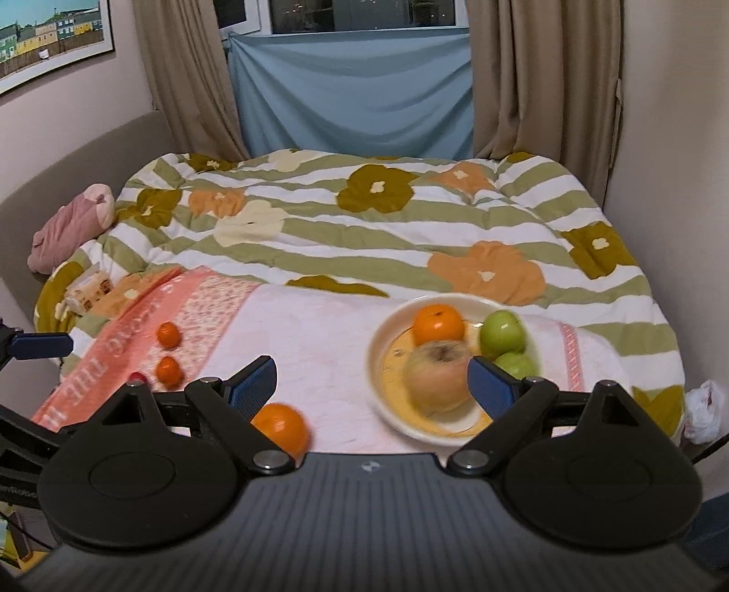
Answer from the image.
Is the small packet @ (89, 288) in front of point (153, 340), as seen from the camera?
Options: Yes | No
No

Is point (441, 279) in front of point (291, 344), as seen from the camera?
Options: Yes | No
No

Is point (290, 259) in front of point (646, 394), as seen from the camera?
Options: Yes | No
No

Is point (459, 88) in front of point (484, 189), as seen from the camera?
Options: No | Yes
No

Using depth, how far is point (290, 259) from the small packet @ (89, 288)?
Options: 35.1 cm | 61.2 cm | 107.0 cm
61.2 cm

